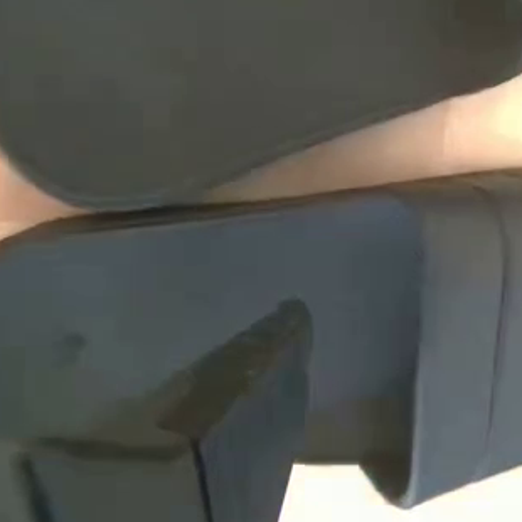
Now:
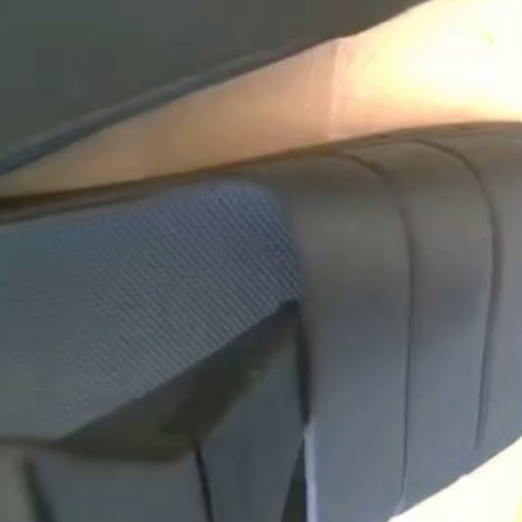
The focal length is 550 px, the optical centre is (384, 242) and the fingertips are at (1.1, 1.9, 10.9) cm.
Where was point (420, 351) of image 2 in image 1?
[507, 341]
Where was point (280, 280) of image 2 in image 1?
[408, 274]
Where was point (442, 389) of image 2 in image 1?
out of view
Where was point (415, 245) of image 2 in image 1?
[512, 253]
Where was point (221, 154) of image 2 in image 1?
[361, 179]
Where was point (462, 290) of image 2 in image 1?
out of view
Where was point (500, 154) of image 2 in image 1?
out of view
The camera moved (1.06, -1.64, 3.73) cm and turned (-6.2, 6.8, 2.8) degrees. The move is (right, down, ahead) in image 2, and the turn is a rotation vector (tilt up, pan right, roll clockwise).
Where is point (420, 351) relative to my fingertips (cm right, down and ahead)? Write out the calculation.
In image 1: (507, 341)
Lens distortion: small
Without the rotation = (507, 341) rotated by (6.2, -6.8, -2.8) degrees = (442, 275)
Parallax in y = 275 − 351 = -76 px
Pixels from centre = 275 − 242 = 33 px
Depth = (focal length × move down − pixels from centre × move ahead) ÷ parallax = (550 × (-1.64) − 33 × 3.73) ÷ (-76) = (-902 − 123.09) ÷ (-76) = -1025.09 ÷ (-76) = 13.5 cm
Right of the camera = (x − centre x) × depth ÷ focal length = (420 − 384) × 13.5 ÷ 550 = 0.9 cm
Down from the camera = (y − centre y) × depth ÷ focal length = (351 − 242) × 13.5 ÷ 550 = 2.7 cm
Offset = (right, down, depth) − fingertips = (0.9, 2.7, 13.5) − (1.1, 1.9, 10.9) = (-0.2, 0.8, 2.6) cm
Between the fingers? no
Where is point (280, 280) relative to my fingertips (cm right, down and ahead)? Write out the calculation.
In image 1: (408, 274)
Lens distortion: small
Without the rotation = (408, 274) rotated by (6.2, -6.8, -2.8) degrees = (343, 215)
Parallax in y = 215 − 280 = -65 px
Pixels from centre = 215 − 242 = -27 px
Depth = (focal length × move down − pixels from centre × move ahead) ÷ parallax = (550 × (-1.64) − (-27) × 3.73) ÷ (-65) = (-902 − (-100.71)) ÷ (-65) = -801.29 ÷ (-65) = 12.3 cm
Right of the camera = (x − centre x) × depth ÷ focal length = (280 − 384) × 12.3 ÷ 550 = -2.3 cm
Down from the camera = (y − centre y) × depth ÷ focal length = (280 − 242) × 12.3 ÷ 550 = 0.8 cm
Offset = (right, down, depth) − fingertips = (-2.3, 0.8, 12.3) − (1.1, 1.9, 10.9) = (-3.4, -1.1, 1.4) cm
Between the fingers? no
